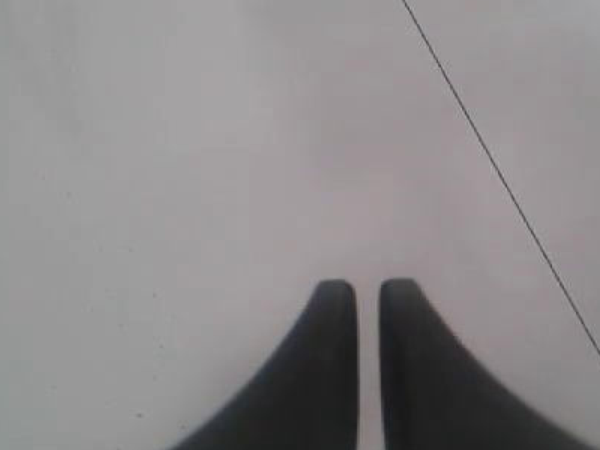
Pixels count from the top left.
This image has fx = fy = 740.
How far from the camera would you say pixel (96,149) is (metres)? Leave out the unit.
0.647
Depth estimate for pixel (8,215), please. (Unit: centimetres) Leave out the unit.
61.6
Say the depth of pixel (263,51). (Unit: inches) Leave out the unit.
28.4
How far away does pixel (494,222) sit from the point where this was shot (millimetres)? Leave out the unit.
825
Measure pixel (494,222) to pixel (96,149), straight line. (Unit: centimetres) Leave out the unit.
43.6
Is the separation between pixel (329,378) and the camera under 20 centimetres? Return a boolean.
True
